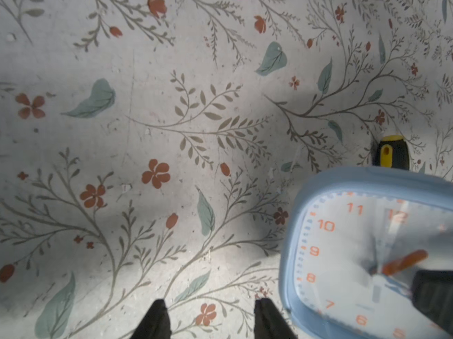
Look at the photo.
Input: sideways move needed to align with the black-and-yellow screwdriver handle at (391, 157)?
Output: 17.2 cm to the right
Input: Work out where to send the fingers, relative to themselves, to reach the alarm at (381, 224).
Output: 7.7 cm to the right, 2.5 cm up, 2.1 cm forward
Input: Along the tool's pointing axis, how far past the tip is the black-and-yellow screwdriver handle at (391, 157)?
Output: ~14.1 cm
